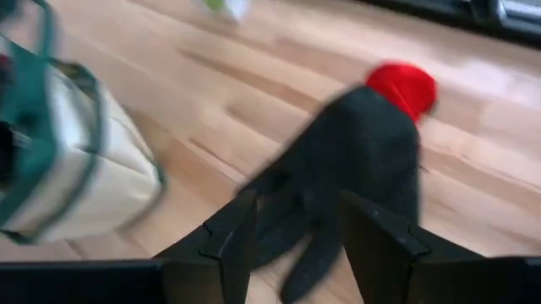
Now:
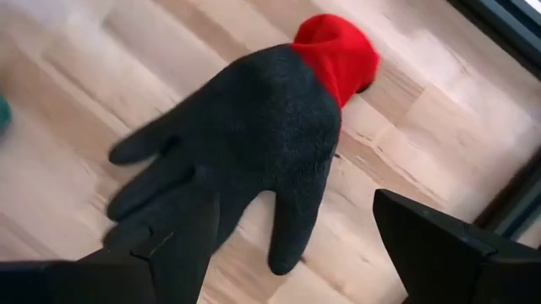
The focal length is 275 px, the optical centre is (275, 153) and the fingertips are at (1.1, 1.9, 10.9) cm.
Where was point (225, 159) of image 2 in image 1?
[326, 184]
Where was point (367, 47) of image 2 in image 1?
[424, 74]
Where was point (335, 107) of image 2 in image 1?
[409, 123]
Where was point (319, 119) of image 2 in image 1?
[398, 134]
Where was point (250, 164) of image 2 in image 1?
[347, 184]
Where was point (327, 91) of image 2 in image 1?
[400, 110]
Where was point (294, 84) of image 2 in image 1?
[373, 111]
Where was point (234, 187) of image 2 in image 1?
[337, 208]
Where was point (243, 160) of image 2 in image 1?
[341, 182]
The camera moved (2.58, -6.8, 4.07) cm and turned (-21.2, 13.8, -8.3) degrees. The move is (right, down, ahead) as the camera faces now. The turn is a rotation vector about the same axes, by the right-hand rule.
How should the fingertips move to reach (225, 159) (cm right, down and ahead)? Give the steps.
Match in image 1: (326, 184)
Lens distortion: small
Without the rotation = (326, 184) rotated by (21.2, -13.8, 8.3) degrees = (262, 83)
Parallax in y = 83 - 159 = -76 px
Pixels from centre = 83 - 153 = -70 px
Depth = (focal length · move down - pixels from centre · move ahead) / parallax = (275 · (-6.8) - (-70) · 4.07) / (-76) = (-1870 - (-284.9)) / (-76) = -1585.1 / (-76) = 20.9 cm
Right of the camera = (x - centre x) · depth / focal length = (225 - 275) · 20.9 / 275 = -3.8 cm
Down from the camera = (y - centre y) · depth / focal length = (159 - 153) · 20.9 / 275 = 0.5 cm
Offset = (right, down, depth) - fingertips = (-3.8, 0.5, 20.9) - (1.1, 1.9, 10.9) = (-4.9, -1.4, 10.0) cm
Between the fingers? no
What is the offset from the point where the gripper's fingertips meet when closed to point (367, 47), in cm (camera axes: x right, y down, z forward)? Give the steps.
Match in image 1: (424, 74)
Lens distortion: small
Without the rotation = (424, 74) rotated by (21.2, -13.8, 8.3) degrees = (382, -17)
Parallax in y = -17 - 47 = -64 px
Pixels from centre = -17 - 153 = -170 px
Depth = (focal length · move down - pixels from centre · move ahead) / parallax = (275 · (-6.8) - (-170) · 4.07) / (-64) = (-1870 - (-691.9)) / (-64) = -1178.1 / (-64) = 18.4 cm
Right of the camera = (x - centre x) · depth / focal length = (367 - 275) · 18.4 / 275 = 6.2 cm
Down from the camera = (y - centre y) · depth / focal length = (47 - 153) · 18.4 / 275 = -7.1 cm
Offset = (right, down, depth) - fingertips = (6.2, -7.1, 18.4) - (1.1, 1.9, 10.9) = (5.1, -9.0, 7.5) cm
Between the fingers? no
